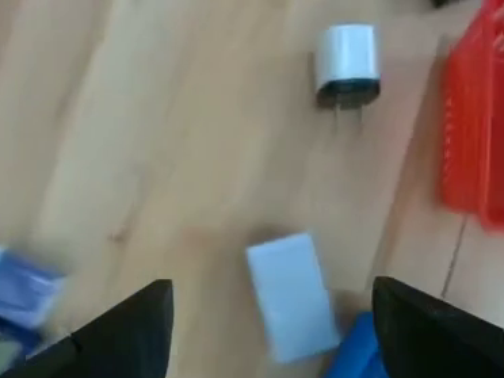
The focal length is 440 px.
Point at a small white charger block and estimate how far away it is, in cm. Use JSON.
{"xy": [291, 293], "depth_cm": 22.8}
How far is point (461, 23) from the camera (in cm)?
25.0
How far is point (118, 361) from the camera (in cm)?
7.0
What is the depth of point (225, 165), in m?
0.240
